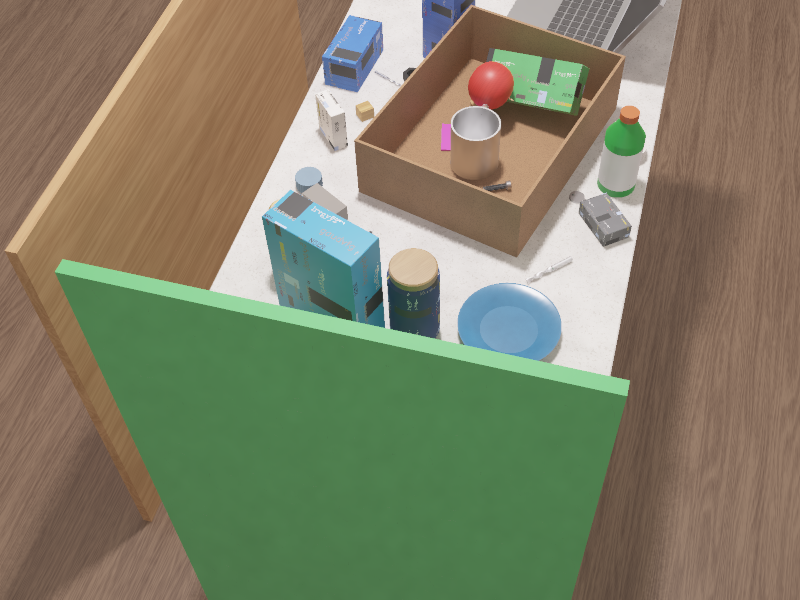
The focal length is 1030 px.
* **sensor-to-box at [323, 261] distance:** 1.40 m
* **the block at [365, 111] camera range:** 1.85 m
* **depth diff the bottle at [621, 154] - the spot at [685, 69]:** -1.40 m
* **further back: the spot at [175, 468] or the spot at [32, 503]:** The spot at [32, 503]
